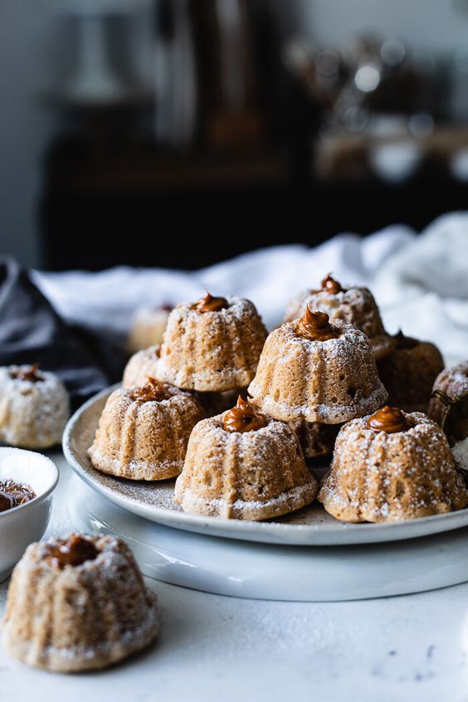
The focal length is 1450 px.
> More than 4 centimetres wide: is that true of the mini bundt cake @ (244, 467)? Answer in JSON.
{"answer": true}
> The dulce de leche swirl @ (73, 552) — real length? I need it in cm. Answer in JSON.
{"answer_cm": 1.9}
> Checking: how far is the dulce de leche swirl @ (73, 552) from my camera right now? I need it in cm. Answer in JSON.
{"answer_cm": 60.6}
